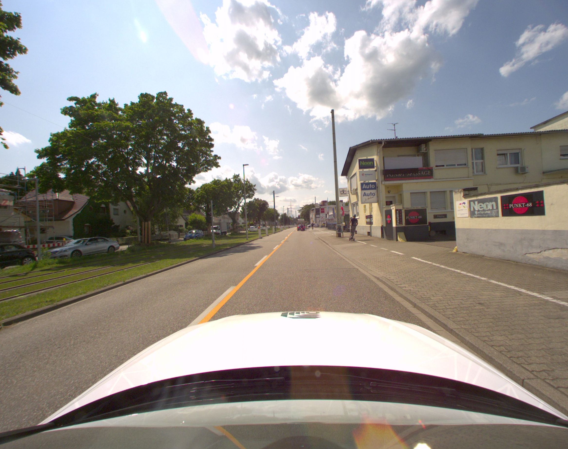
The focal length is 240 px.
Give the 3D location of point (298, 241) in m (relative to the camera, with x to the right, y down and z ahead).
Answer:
(1.37, 1.49, 21.25)

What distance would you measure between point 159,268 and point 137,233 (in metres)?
37.9

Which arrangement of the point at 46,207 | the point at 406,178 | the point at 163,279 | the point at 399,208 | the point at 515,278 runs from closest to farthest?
the point at 515,278 < the point at 163,279 < the point at 399,208 < the point at 406,178 < the point at 46,207

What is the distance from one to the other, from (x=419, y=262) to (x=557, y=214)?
3.40 m

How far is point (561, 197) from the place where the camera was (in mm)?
5022

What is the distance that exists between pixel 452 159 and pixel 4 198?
39788mm

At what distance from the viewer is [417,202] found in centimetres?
1726

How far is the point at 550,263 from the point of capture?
535 cm

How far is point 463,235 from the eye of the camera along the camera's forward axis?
27.2ft

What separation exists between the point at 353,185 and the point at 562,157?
53.9ft

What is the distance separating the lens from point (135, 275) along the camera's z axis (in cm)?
828

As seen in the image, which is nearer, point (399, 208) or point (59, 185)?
point (399, 208)

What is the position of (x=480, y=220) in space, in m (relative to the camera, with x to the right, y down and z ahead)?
(6.49, -0.14, 7.46)

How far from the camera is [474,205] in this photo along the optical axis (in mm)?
7642

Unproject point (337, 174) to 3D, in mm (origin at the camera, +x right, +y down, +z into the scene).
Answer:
(5157, -4716, 22517)

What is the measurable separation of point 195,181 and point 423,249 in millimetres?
26454

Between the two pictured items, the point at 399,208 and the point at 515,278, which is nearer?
the point at 515,278

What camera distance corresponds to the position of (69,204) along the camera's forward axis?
33328mm

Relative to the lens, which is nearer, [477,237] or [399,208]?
[477,237]

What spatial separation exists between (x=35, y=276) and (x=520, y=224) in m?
16.8

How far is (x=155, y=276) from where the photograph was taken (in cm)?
826

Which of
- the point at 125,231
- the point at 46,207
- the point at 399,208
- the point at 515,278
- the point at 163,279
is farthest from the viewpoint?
the point at 125,231

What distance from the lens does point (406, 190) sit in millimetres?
17123
